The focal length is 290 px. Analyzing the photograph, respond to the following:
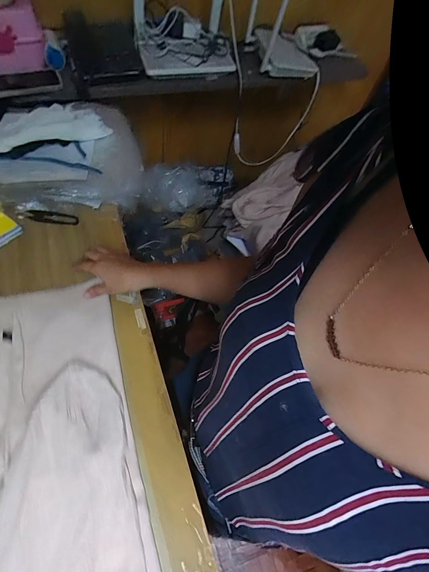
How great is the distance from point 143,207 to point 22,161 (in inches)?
13.13

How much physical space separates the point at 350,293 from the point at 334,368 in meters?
0.051

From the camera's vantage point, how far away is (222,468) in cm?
31.4

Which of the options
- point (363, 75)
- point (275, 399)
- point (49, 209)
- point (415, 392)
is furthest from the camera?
point (363, 75)

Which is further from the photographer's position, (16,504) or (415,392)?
(16,504)

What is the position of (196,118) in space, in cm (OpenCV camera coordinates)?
(-7.6, -56.9, 110.3)

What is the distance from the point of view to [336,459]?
0.181 metres

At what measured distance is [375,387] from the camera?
0.599 ft

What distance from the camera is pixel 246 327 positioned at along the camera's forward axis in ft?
0.829

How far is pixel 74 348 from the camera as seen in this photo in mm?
408

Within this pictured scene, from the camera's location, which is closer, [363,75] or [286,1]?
[286,1]

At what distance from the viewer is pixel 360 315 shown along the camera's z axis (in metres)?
0.200

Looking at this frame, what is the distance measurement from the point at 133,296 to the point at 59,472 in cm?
27.4

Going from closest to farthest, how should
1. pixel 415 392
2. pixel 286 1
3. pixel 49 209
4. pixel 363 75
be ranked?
pixel 415 392 < pixel 49 209 < pixel 286 1 < pixel 363 75

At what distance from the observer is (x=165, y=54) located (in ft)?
2.545

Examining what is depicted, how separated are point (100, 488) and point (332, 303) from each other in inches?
12.40

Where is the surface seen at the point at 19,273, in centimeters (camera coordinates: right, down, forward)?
(-34.6, -1.9, 48.3)

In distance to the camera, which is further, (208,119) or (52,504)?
(208,119)

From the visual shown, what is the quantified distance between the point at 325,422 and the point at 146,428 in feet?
0.849

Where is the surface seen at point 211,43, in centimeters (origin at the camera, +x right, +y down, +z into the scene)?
(-1.8, -59.9, 82.6)

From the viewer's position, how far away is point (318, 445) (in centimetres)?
18.8

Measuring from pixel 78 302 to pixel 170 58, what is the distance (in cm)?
66.6

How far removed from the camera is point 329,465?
0.596 ft
